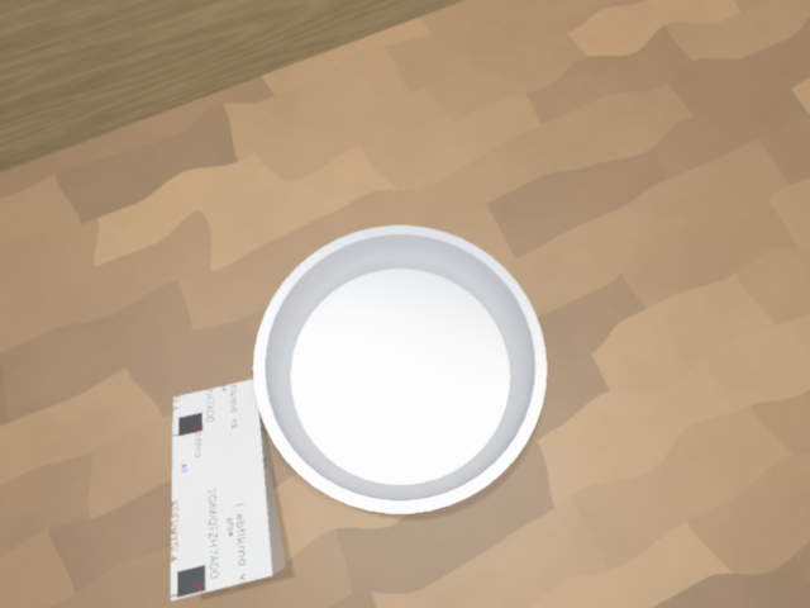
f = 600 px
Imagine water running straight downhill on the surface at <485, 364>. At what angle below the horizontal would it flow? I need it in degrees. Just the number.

0

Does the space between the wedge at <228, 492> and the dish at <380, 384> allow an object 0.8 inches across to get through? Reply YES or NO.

NO.

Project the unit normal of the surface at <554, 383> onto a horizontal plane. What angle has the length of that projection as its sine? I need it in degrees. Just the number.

0

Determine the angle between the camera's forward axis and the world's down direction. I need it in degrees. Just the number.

18

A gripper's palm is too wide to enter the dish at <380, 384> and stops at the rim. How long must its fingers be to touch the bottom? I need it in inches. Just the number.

1.1

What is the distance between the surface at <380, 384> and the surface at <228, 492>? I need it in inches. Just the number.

3.3

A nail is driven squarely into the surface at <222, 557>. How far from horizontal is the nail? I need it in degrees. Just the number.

71

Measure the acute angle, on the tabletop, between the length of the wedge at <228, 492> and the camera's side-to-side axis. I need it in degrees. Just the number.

77

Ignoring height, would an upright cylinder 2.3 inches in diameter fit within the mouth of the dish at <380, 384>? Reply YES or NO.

YES.

